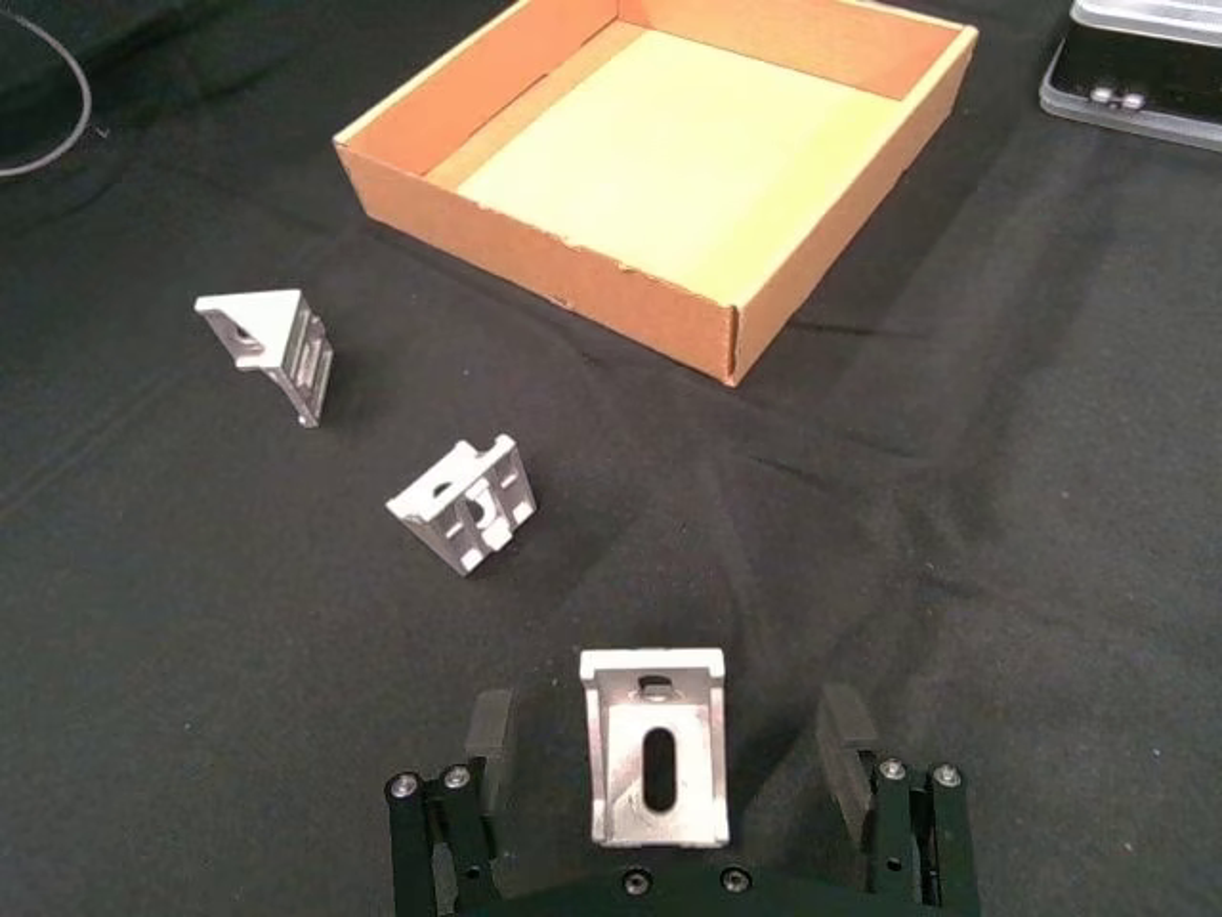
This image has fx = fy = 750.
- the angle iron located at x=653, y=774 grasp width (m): 0.03
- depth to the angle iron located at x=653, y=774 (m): 0.20
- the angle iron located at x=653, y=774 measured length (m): 0.05
